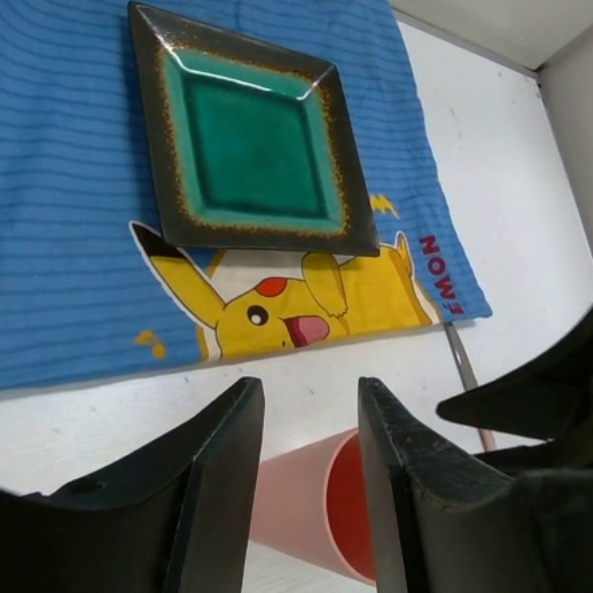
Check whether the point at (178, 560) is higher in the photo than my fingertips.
No.
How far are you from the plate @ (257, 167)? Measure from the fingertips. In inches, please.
The fingertips are 13.3 inches from the plate @ (257, 167).
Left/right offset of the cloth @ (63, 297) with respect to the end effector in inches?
About 6.3 inches to the left, I think.
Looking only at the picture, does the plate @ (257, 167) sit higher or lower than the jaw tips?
In the picture, the plate @ (257, 167) appears higher than the jaw tips.
